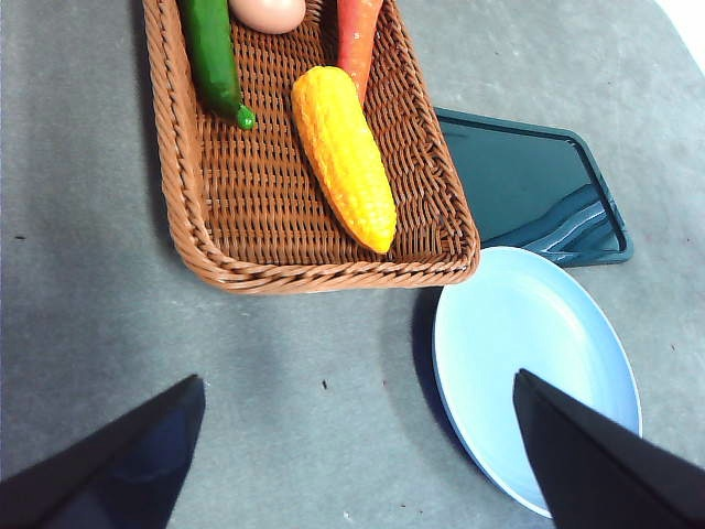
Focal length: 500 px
Suppose the robot wants the brown wicker basket at [199, 211] to leave its view as fast as possible. Should it rotate the camera right or left?
right
Laying a cloth over one half of the frame, left or right, which half leaves the green cucumber at [212, 56] uncovered?
right
If a tool must reach the yellow corn at [344, 158] from the side not facing the green cucumber at [212, 56], is that right or left, from the camera's view?
right
When the brown wicker basket at [199, 211] is dragged toward the photo's centre, which side of it trails, left or right?
left
